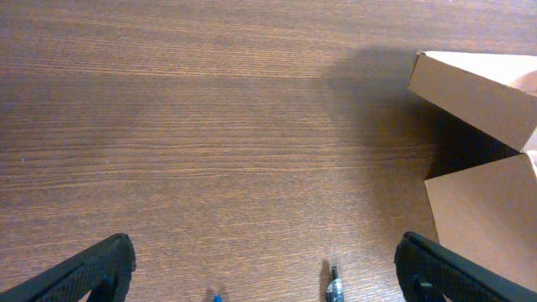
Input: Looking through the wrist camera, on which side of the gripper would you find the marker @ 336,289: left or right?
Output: Right.
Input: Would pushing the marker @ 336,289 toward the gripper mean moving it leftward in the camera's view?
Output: Yes.
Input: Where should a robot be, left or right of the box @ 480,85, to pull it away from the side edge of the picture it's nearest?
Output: Left.
